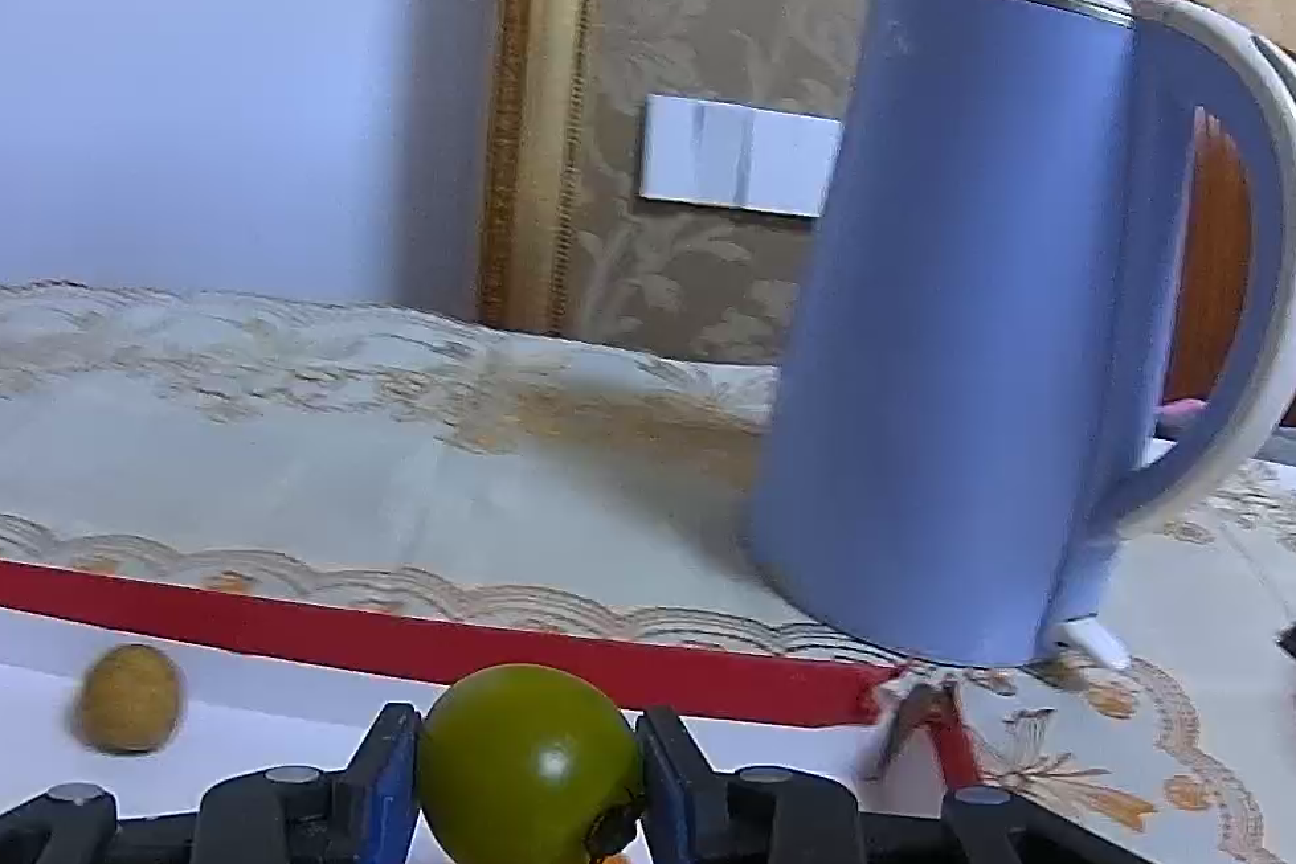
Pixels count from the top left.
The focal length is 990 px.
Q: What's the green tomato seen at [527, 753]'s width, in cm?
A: 2.6 centimetres or so.
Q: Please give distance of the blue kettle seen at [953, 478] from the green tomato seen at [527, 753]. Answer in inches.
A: 8.9 inches or so.
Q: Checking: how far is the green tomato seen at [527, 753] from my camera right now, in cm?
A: About 12.0 centimetres.
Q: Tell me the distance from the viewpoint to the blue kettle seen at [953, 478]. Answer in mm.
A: Around 298 millimetres.
